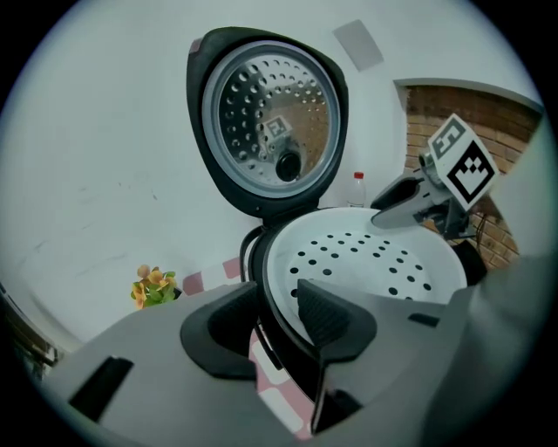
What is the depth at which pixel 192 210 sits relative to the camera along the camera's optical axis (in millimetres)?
297

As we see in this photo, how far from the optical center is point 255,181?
182 mm

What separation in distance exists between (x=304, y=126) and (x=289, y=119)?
31 millimetres

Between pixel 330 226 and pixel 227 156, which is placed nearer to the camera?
pixel 227 156

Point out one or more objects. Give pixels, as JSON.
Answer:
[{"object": "steamer tray", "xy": [367, 254]}]

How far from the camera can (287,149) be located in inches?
7.32

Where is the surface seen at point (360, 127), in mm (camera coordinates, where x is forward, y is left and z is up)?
(491, -400, 439)

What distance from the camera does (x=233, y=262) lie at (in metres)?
0.39

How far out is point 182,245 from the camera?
1.028 feet

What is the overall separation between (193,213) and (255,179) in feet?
0.73

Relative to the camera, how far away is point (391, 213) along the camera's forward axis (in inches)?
6.22

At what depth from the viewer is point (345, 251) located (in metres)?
0.17

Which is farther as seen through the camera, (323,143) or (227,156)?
(323,143)

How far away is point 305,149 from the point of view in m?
0.20

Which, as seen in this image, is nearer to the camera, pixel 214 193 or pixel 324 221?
pixel 324 221

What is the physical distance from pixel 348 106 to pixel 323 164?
0.13 metres

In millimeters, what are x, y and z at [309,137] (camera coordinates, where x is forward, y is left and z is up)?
(195, -54, 137)

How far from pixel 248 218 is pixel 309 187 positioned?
215 mm
